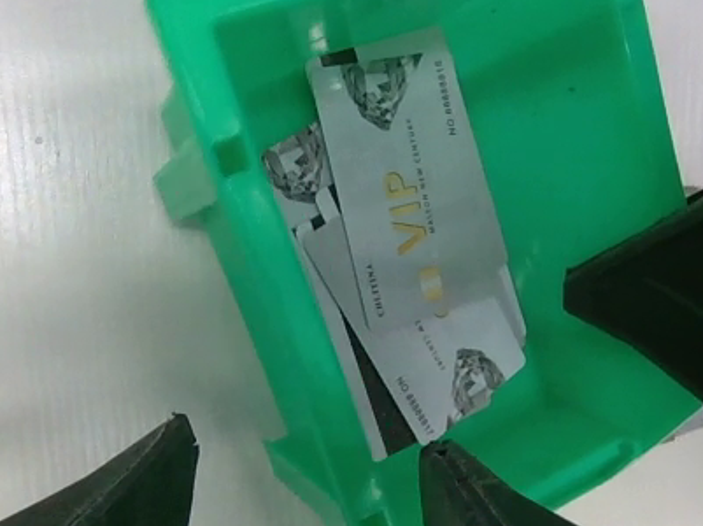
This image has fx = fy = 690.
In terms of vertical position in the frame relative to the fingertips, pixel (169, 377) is further up.
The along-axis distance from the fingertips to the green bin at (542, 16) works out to 4.7 inches.
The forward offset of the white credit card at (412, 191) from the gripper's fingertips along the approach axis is 4.4 inches.
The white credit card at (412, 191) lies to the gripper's right.
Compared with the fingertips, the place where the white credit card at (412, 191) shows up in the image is higher.
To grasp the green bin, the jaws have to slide right.
